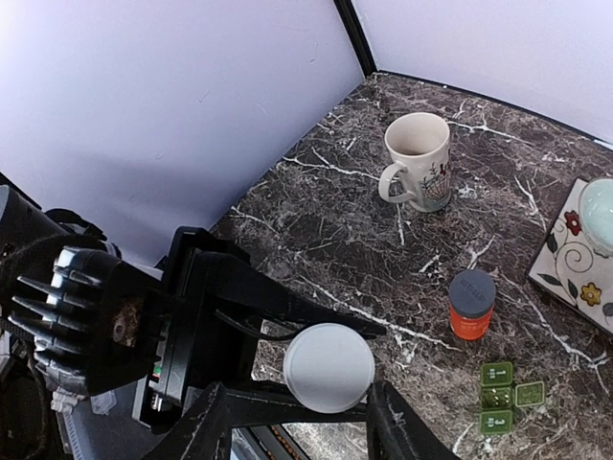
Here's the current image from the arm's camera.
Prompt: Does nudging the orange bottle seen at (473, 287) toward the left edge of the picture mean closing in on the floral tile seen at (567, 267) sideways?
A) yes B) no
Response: B)

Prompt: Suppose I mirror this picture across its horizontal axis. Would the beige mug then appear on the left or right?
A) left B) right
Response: B)

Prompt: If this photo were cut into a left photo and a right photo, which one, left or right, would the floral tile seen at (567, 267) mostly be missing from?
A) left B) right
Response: A)

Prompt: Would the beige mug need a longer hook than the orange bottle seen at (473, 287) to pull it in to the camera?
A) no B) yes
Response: B)

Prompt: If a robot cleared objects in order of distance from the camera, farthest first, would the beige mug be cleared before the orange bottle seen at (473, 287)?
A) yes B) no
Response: A)

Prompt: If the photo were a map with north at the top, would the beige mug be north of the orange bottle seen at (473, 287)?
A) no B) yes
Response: B)

